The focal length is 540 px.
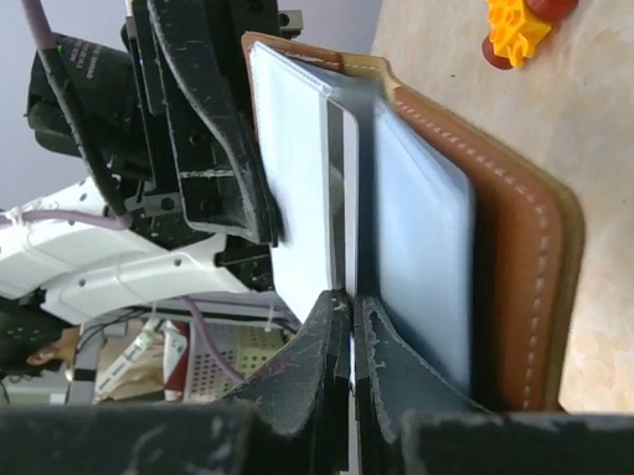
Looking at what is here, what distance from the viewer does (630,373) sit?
0.743 ft

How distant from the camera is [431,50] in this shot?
1.590 ft

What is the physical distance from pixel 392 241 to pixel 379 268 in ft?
0.04

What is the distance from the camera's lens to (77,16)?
648 millimetres

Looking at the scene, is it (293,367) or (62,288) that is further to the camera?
(62,288)

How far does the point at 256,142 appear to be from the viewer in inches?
7.83

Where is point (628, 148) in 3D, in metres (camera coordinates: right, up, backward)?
(0.149, 0.043, -0.241)

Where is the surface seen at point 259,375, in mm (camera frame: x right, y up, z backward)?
(-9, -23, -90)

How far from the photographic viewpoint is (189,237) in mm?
440

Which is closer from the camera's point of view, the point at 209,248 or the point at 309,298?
the point at 309,298

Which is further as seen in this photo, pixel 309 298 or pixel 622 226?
pixel 622 226

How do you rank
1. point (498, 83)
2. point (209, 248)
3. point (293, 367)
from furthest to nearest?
point (209, 248) → point (498, 83) → point (293, 367)

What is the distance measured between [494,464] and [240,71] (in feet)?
0.74

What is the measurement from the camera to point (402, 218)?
0.363 ft

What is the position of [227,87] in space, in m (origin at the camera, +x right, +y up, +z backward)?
(-0.035, 0.060, -0.218)

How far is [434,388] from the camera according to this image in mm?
80

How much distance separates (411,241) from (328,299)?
32 millimetres

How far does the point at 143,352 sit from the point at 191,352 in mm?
75

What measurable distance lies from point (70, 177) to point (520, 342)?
0.73 metres

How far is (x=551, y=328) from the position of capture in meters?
0.08

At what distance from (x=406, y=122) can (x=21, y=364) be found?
59.5 cm

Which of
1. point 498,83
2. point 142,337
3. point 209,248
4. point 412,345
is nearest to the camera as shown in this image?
point 412,345

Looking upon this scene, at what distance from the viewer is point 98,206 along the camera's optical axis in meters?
0.41
